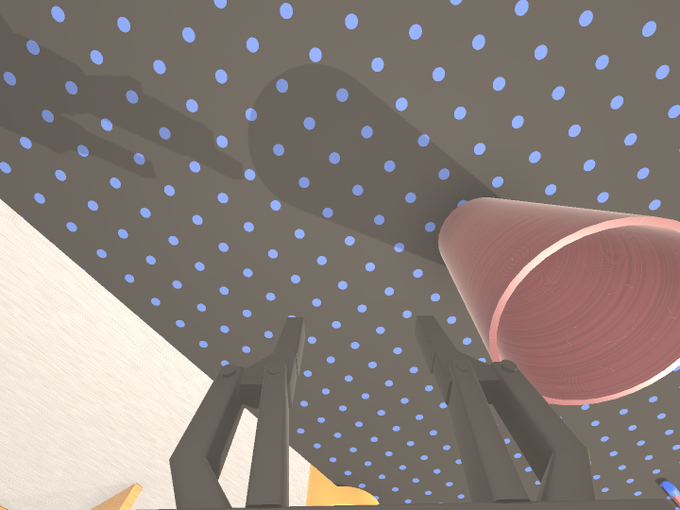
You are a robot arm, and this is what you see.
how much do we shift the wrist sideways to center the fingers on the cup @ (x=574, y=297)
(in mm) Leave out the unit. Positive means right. +125
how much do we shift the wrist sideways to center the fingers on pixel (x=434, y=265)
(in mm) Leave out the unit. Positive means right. +67
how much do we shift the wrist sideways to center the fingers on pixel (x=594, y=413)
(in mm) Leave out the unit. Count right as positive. +240
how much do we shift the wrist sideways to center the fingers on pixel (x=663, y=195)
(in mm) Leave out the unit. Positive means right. +220
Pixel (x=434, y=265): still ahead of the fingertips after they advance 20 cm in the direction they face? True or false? False.
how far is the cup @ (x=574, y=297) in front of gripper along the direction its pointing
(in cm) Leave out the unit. 3.4
